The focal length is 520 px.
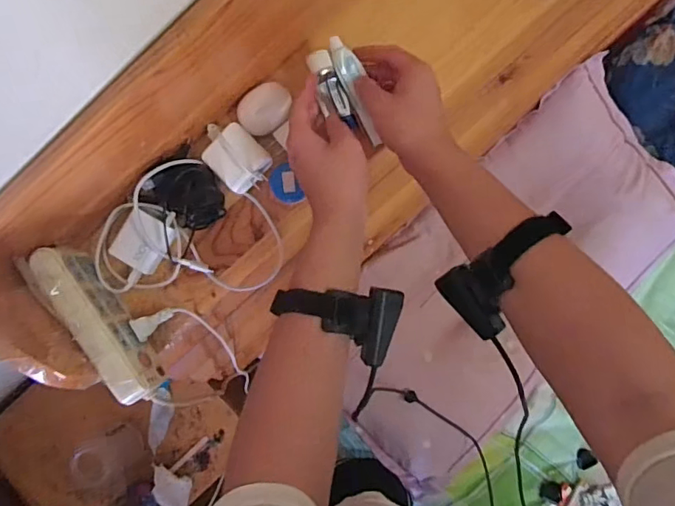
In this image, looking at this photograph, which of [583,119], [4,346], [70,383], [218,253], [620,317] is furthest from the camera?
[583,119]

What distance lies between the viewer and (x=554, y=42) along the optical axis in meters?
0.675

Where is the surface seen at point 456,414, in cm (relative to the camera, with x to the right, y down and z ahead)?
(20.3, 27.7, 90.0)

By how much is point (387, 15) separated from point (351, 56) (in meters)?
0.077

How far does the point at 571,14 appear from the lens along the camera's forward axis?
2.121ft

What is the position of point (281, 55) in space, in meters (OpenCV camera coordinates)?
(-0.060, -0.211, 0.560)

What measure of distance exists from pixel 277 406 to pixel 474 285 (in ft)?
0.640

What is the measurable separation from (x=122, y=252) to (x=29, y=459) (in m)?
0.663

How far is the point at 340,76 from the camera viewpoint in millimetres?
536

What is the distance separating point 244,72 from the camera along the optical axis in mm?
537

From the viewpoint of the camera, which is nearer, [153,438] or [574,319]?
[574,319]

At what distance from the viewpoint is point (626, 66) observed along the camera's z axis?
3.017 ft

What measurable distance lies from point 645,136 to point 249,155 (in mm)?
757

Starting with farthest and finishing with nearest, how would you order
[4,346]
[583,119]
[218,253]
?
[583,119] → [218,253] → [4,346]

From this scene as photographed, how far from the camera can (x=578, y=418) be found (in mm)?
375

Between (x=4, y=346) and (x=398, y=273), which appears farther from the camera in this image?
(x=398, y=273)

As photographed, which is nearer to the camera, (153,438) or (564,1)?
(564,1)

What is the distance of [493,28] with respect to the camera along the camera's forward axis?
0.584 m

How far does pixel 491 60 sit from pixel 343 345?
1.263ft

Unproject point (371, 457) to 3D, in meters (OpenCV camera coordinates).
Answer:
(0.061, 0.375, 0.960)

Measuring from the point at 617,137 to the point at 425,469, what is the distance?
0.658 m

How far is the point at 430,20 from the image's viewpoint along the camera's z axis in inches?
22.49

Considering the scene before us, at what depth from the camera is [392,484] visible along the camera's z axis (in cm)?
90.2
